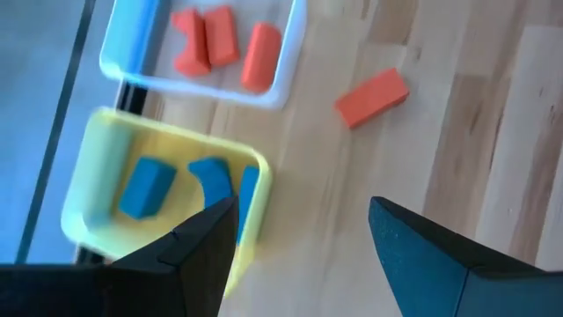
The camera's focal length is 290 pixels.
Suppose a check flags an error unless the red-orange bar sits right of the gripper from the camera's view. Would the check pass?
a. no
b. yes
-> b
Because of the yellow tray at (183, 196), which side of the frame is the risky lane, left or right?
a. right
b. left
-> b
Suppose the planner mirrors the frame horizontally. Which side, left or right, holds the yellow tray at (183, 196)?
a. left
b. right
-> b
